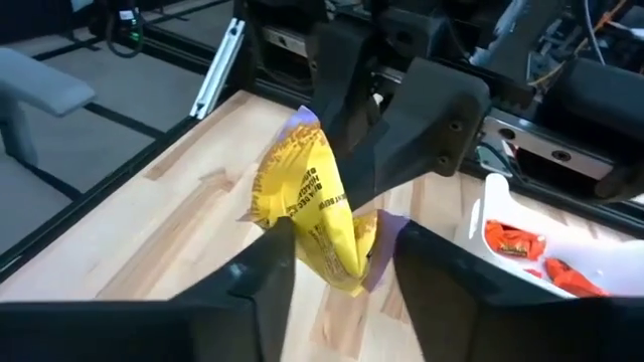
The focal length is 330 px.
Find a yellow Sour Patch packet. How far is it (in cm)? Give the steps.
Pixel: (298, 190)
Endpoints: (266, 153), (374, 241)
Apparent size = √((374 − 266)² + (241 − 153)²) = 139 px
Physical size ≈ 4.5 cm
Distance from the camera = focal length × physical size ÷ apparent size = 330 × 4.5 ÷ 139 = 10.7 cm
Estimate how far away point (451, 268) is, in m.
0.074
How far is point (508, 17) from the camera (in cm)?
14.1
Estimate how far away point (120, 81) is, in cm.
186.7
